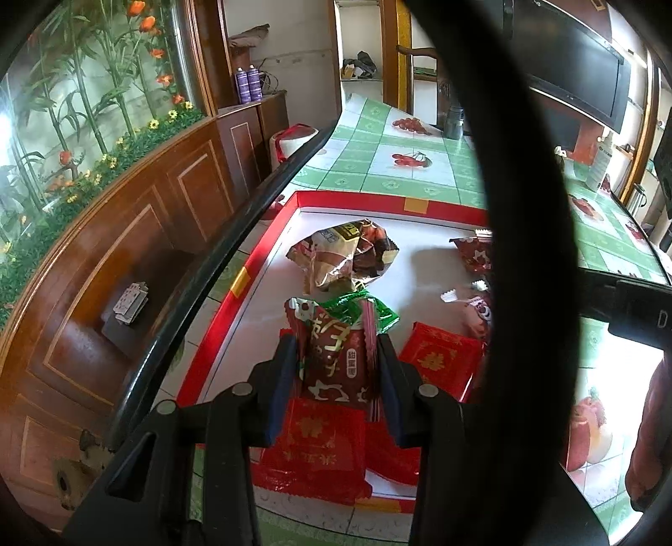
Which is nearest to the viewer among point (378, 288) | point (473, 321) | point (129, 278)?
point (473, 321)

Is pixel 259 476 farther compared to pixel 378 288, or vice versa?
pixel 378 288

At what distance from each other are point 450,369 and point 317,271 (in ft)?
0.338

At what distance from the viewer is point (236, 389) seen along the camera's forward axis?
0.248 ft

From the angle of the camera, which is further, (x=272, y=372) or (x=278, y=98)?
(x=278, y=98)

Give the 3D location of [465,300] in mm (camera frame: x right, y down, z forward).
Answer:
(96, 17, 172)

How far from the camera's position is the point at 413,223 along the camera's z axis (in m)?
0.263

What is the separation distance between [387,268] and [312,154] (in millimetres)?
302

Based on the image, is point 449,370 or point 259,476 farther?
point 449,370

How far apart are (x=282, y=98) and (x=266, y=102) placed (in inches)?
8.67

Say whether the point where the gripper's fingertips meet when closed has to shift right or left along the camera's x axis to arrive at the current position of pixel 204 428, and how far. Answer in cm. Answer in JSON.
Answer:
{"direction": "left", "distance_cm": 3.9}

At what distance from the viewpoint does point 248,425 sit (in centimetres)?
6.5

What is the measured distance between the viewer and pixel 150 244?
772 mm

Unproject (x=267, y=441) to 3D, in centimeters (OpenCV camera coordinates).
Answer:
(-1.9, 4.8, 6.3)

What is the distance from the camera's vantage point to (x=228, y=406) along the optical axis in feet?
0.219

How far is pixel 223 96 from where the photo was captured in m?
1.090

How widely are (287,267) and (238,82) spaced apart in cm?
135.5

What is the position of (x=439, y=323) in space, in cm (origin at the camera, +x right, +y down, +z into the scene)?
(8.1, 3.5, 18.5)

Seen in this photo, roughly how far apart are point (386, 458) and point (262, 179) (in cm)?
150.8

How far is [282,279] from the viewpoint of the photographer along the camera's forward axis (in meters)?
0.225

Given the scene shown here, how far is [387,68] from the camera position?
1.034 meters

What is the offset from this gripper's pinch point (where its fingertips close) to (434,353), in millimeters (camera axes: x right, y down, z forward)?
(63, 12, 17)

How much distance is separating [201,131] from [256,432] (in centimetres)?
124.8

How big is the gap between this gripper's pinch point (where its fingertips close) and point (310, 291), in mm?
47

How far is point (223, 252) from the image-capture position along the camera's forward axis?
0.253m

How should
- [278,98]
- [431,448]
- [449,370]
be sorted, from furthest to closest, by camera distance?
[278,98], [449,370], [431,448]

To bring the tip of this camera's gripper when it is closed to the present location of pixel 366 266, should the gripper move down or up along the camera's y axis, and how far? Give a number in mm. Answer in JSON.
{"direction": "up", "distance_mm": 43}
